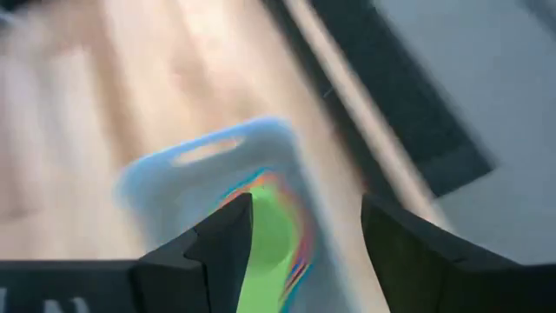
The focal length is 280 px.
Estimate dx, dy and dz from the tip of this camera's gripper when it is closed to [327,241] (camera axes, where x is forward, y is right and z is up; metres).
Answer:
(0.143, 0.032, -0.056)

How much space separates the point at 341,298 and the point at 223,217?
198 mm

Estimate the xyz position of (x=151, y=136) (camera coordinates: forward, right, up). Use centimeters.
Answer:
(29.7, -13.6, 2.2)

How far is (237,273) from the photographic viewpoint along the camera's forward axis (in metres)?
0.085

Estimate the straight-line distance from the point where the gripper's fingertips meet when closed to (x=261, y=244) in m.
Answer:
0.078

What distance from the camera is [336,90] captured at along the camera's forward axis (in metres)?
0.286

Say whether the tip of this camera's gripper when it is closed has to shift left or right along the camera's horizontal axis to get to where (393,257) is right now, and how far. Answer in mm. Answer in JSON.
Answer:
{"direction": "right", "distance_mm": 22}

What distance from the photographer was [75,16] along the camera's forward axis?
35.5 centimetres

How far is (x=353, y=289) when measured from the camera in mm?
240

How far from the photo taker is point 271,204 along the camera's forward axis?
0.184 meters

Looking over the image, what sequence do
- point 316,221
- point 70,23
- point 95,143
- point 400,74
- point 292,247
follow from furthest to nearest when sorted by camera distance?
point 400,74 → point 70,23 → point 95,143 → point 316,221 → point 292,247

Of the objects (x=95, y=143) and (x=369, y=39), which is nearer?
(x=95, y=143)

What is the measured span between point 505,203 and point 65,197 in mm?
1280

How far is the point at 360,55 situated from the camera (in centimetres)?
61.7

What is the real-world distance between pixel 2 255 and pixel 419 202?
397 mm

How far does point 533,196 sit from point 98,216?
52.52 inches

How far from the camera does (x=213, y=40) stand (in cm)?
32.8

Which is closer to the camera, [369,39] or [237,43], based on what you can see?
[237,43]

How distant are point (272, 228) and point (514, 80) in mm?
1423

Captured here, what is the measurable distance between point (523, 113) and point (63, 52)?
144.9cm

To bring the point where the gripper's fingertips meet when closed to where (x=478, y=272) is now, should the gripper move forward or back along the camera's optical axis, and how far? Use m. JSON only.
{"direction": "back", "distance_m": 0.056}

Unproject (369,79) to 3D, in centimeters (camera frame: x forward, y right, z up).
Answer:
(59.8, 19.0, 16.7)

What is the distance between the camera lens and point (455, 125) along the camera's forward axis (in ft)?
1.826

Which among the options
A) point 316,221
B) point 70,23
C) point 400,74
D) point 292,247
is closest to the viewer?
point 292,247

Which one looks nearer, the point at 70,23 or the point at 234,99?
the point at 234,99

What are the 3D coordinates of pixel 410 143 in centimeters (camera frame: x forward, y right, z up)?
(55.1, 25.5, 2.8)

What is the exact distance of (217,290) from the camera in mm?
67
